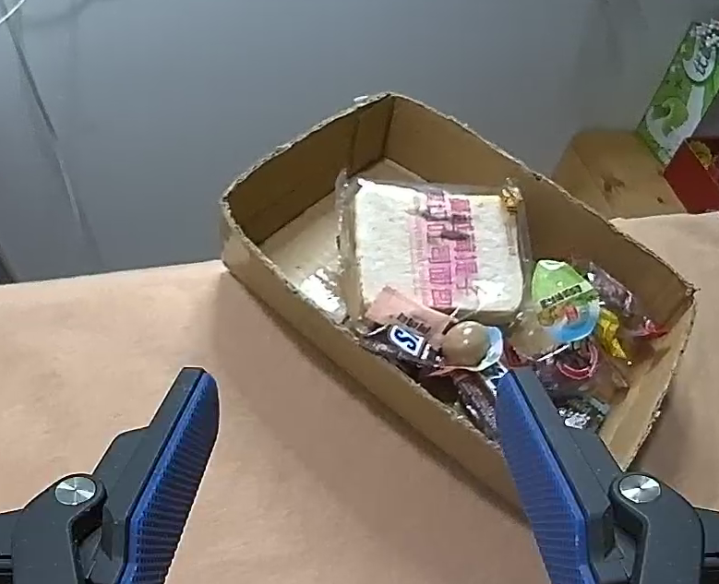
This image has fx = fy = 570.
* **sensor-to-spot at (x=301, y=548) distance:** 27cm.
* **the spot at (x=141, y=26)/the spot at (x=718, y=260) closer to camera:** The spot at (x=718, y=260).
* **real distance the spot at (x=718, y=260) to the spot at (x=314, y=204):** 34cm.
